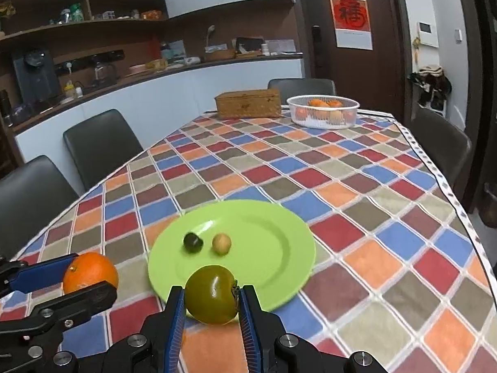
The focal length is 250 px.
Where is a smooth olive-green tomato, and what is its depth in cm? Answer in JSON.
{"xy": [211, 294], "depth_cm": 11.2}
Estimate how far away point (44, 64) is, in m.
1.015
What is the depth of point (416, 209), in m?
0.338
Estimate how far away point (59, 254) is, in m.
0.419
